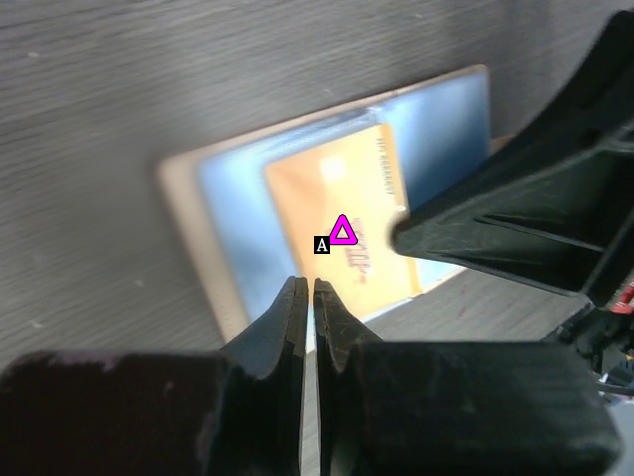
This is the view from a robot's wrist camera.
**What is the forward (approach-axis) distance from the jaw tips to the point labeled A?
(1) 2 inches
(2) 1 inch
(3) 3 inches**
2

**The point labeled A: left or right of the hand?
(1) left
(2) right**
2

